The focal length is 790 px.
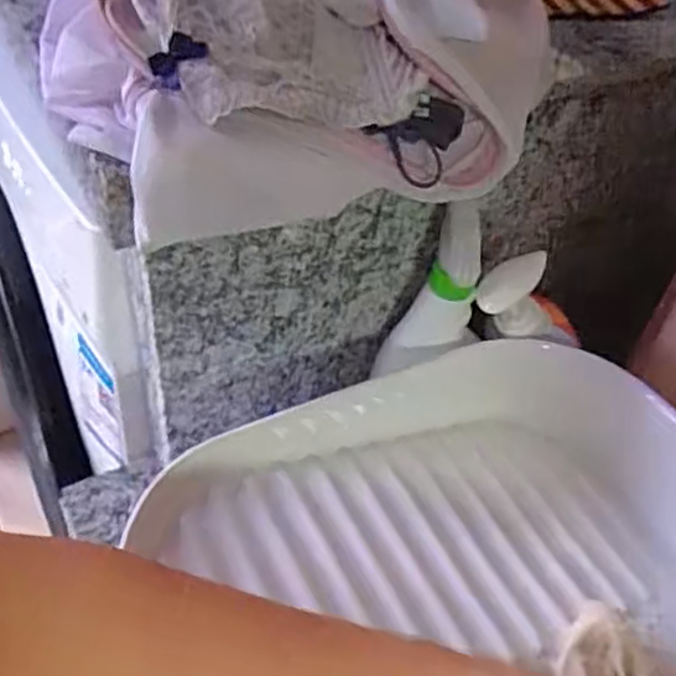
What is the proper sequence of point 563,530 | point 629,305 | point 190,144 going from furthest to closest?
point 629,305 → point 563,530 → point 190,144

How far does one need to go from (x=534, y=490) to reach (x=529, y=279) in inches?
5.73

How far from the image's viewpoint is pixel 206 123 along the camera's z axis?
42.3 cm

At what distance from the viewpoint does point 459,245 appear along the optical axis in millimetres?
523

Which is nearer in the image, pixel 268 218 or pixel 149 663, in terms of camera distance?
pixel 149 663

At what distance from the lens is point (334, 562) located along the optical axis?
0.483 meters

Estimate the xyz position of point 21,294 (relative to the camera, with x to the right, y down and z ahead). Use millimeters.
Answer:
(-286, -40, 719)

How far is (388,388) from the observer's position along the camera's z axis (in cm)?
56.7

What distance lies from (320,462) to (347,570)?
0.227ft

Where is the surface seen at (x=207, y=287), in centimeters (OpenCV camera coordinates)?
(-8.4, -3.3, 50.9)

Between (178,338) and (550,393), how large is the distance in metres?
0.261

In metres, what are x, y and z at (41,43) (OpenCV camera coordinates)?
(-0.193, -0.192, 0.508)

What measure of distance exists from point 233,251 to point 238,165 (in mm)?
72

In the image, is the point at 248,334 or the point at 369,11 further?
the point at 248,334

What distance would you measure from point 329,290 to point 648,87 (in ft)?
0.960

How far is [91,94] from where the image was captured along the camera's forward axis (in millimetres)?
448

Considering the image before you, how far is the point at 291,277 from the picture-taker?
54.2 cm

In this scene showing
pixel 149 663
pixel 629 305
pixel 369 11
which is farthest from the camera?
pixel 629 305

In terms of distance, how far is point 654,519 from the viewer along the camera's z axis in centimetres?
53.4

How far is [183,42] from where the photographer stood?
1.376 ft

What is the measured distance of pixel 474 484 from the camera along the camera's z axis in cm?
54.4

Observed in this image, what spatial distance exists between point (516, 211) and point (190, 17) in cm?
30.3
